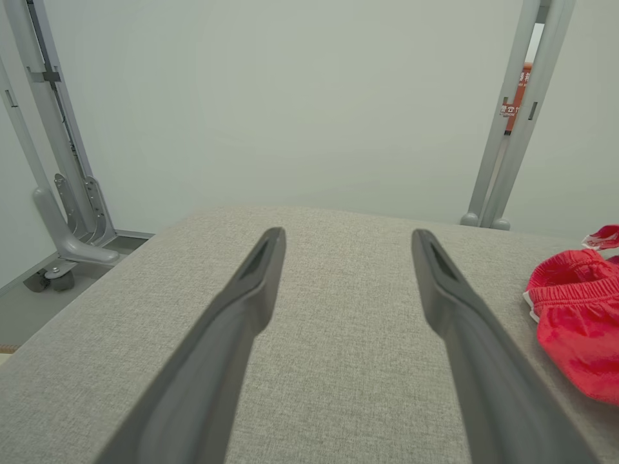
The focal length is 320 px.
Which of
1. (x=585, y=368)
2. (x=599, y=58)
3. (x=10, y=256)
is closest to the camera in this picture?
(x=585, y=368)

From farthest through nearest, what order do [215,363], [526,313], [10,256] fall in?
[10,256]
[526,313]
[215,363]

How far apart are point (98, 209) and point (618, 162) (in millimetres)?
1280

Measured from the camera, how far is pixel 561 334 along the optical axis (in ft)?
0.694

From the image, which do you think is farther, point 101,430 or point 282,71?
point 282,71

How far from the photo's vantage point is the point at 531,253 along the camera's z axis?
35.4cm

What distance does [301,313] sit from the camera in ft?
0.912

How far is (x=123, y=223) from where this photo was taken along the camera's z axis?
957mm

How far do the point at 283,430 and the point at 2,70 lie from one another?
882 millimetres

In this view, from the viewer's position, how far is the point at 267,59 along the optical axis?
64.2 cm

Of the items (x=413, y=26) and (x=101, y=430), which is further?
(x=413, y=26)

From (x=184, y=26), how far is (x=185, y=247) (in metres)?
0.522

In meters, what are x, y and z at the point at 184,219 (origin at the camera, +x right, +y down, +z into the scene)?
(-0.180, -0.019, 0.474)

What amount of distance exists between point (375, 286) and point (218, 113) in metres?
0.596

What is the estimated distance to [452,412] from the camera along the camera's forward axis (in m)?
0.201

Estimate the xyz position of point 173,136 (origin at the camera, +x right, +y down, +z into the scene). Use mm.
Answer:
(-325, -231, 777)

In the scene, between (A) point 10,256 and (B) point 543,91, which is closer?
(B) point 543,91

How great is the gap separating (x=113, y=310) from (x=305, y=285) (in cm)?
17.6

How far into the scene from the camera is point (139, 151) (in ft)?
2.686

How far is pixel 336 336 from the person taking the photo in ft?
0.840

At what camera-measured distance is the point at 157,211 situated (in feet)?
2.972

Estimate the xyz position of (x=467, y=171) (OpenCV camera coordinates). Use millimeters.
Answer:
(351, -136, 663)

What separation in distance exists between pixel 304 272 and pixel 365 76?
47.6 cm
